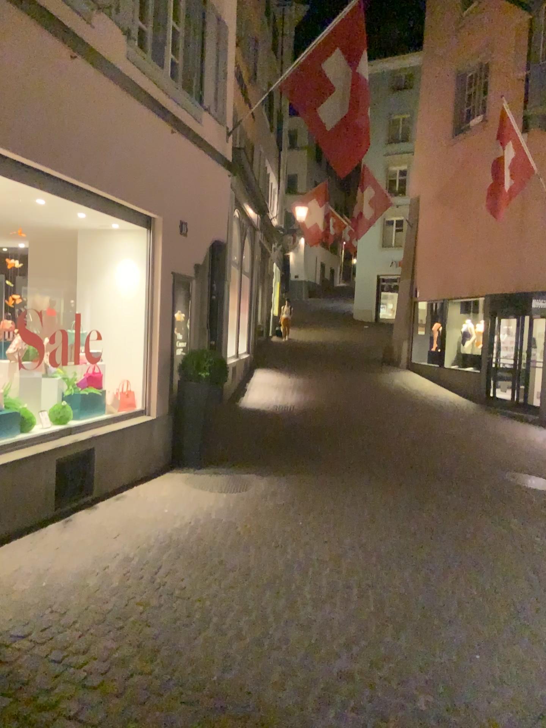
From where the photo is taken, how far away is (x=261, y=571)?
4219mm

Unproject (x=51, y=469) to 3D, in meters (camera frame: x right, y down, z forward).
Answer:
(-1.71, 0.87, 4.68)

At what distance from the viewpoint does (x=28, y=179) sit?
429 cm

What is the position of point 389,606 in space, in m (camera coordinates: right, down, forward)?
(0.77, 1.64, 3.97)

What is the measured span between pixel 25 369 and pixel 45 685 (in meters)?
2.65

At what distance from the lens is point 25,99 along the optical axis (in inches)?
164

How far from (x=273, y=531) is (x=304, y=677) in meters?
2.01

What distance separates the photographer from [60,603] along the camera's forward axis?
3.38 m

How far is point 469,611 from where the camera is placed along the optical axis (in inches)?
163

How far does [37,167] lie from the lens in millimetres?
4301

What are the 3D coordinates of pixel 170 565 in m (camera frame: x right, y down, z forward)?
(-0.69, 1.42, 4.11)

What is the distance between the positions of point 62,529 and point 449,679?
2.81 m

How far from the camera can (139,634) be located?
316cm

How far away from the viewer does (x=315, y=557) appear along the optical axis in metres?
4.57

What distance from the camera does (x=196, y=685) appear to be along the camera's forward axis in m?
2.78
